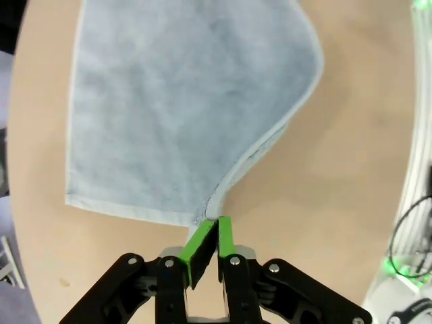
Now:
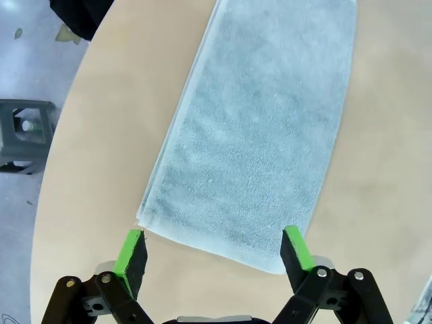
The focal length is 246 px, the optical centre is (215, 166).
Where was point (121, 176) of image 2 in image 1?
[49, 173]
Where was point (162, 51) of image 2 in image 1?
[51, 71]
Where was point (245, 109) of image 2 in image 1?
[114, 94]
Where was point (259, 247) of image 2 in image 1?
[158, 208]
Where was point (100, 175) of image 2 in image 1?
[38, 177]
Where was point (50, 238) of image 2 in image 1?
[24, 233]
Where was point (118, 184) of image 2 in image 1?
[49, 180]
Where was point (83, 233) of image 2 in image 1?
[41, 222]
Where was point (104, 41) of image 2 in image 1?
[18, 77]
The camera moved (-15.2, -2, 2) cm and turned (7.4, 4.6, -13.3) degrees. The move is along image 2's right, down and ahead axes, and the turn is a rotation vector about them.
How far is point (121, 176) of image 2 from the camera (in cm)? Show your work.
Same point in image 1: (49, 173)
Lens distortion: too large to triangulate
Depth ≈ 24.5 cm
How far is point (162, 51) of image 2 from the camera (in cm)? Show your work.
Same point in image 1: (51, 71)
Lens distortion: too large to triangulate
Depth ≈ 24.0 cm
